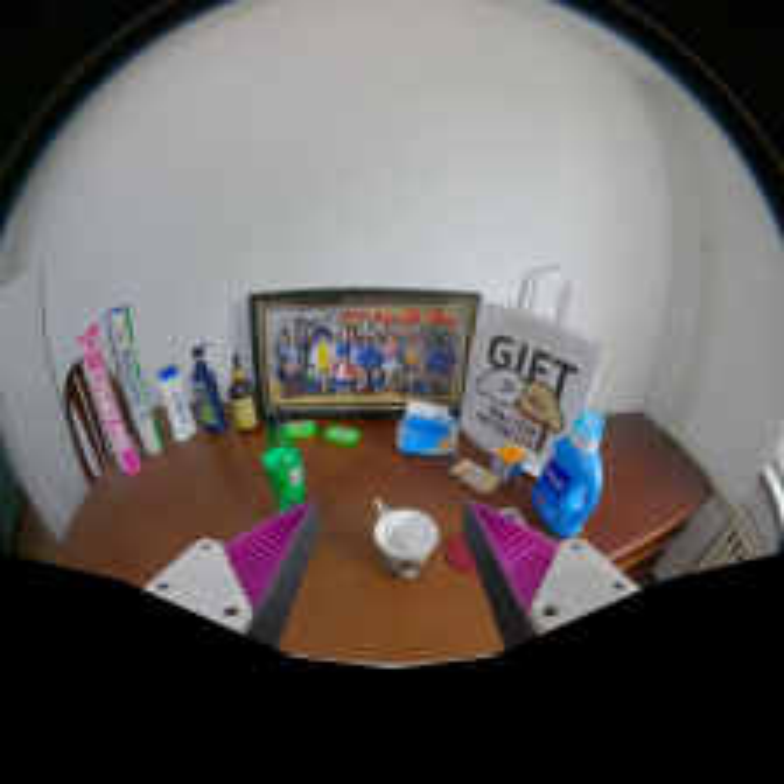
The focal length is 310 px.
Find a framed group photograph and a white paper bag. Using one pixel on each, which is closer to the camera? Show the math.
Framed group photograph: pixel (365, 351), depth ≈ 80.8 cm
White paper bag: pixel (533, 372), depth ≈ 59.8 cm
Comparison: 59.8 < 80.8
Answer: white paper bag
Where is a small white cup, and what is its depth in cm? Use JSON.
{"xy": [407, 537], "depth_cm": 45.4}
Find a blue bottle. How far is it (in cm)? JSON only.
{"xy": [572, 481], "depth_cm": 46.0}
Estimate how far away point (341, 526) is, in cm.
52.5
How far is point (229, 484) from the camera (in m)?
0.59
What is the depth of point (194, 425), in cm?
73.6
